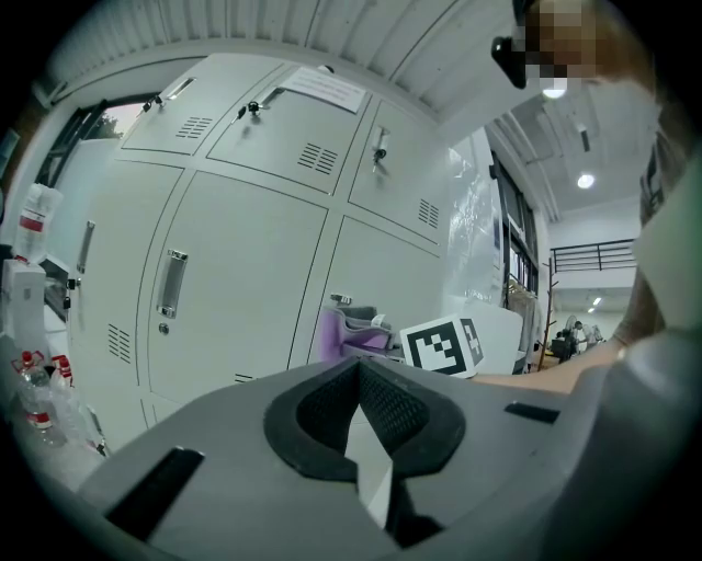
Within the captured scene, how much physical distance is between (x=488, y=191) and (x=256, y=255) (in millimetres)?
2333

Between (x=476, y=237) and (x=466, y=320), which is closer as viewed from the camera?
(x=466, y=320)

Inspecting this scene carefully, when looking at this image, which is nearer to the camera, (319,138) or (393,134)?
(319,138)

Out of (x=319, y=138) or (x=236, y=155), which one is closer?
(x=236, y=155)

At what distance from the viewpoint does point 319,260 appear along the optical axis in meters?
0.279

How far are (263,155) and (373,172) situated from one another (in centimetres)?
22.7

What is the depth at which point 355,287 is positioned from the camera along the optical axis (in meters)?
0.302

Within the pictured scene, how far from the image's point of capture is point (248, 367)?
0.743ft

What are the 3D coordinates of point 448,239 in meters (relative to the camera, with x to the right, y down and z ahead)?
(0.257, -0.109, 0.408)

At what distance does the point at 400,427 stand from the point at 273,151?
1.330ft

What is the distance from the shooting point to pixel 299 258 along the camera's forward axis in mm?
266

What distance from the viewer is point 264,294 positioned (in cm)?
24.4

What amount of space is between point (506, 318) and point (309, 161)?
715 millimetres

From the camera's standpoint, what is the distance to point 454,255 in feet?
1.713

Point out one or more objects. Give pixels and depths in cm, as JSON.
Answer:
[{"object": "cloth", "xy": [348, 332], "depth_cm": 25.0}]

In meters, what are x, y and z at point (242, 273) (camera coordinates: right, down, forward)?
(-0.173, -0.009, 0.232)

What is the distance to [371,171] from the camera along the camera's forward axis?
1.068 feet

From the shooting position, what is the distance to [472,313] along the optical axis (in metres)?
0.354
